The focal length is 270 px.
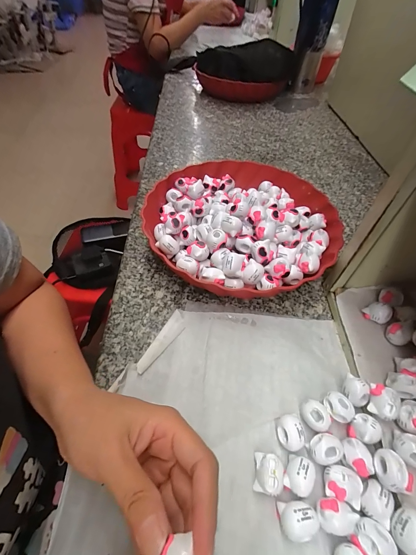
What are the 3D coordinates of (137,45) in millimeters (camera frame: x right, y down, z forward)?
(-283, -934, 1096)

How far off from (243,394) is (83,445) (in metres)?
0.138

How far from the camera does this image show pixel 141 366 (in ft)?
0.843

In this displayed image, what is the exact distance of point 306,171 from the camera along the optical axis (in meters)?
0.507

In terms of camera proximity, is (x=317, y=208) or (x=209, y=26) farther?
(x=209, y=26)

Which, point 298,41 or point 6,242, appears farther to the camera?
point 298,41

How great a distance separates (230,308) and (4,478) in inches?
8.88

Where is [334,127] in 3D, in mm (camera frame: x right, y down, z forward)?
(294, -347, 633)

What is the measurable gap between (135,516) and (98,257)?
1.894ft

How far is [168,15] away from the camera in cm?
106.9

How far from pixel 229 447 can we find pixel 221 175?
354mm

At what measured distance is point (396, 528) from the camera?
177 mm

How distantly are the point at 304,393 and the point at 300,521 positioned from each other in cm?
9.3

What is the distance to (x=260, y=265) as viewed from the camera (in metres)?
0.290

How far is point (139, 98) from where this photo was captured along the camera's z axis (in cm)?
126.0

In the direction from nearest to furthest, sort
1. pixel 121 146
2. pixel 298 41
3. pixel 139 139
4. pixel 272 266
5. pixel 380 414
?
pixel 380 414, pixel 272 266, pixel 298 41, pixel 121 146, pixel 139 139

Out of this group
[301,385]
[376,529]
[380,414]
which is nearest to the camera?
[376,529]

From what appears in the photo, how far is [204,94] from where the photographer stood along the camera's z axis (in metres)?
0.767

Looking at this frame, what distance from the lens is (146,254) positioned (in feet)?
1.169

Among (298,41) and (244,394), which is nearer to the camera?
(244,394)

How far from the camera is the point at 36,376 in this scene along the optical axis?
0.703 feet

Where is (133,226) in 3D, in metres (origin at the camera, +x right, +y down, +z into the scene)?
(-0.107, -0.073, 0.390)

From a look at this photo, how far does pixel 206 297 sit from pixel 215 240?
0.217 feet
